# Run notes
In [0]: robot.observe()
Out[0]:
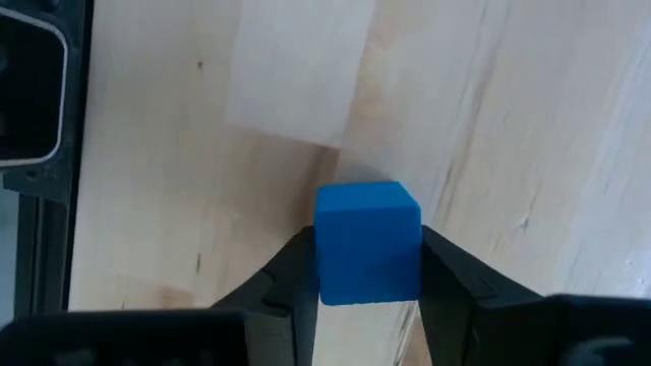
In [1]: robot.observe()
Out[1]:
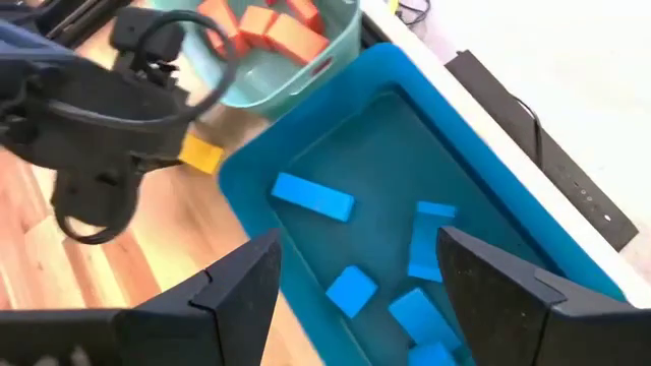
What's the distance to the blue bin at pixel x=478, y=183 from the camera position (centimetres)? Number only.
28.8
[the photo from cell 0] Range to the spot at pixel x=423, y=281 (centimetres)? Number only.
8.8
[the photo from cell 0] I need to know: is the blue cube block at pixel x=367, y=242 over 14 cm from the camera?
no
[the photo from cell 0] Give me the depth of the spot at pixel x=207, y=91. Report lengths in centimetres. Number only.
11.5
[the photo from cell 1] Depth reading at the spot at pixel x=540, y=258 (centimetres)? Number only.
27.0
